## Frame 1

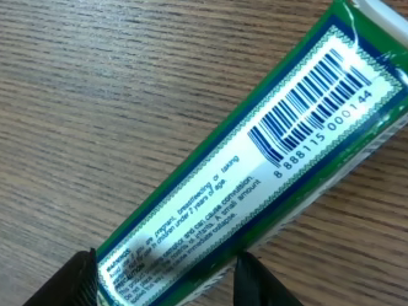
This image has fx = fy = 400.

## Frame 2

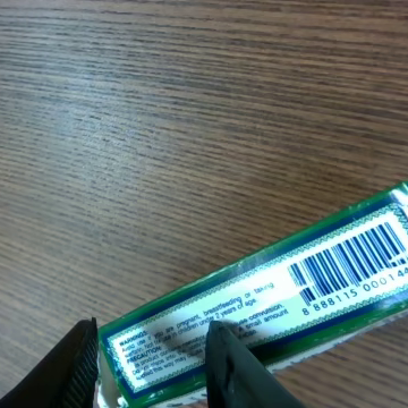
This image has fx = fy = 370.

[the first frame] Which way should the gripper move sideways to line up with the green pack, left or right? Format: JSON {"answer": "right"}
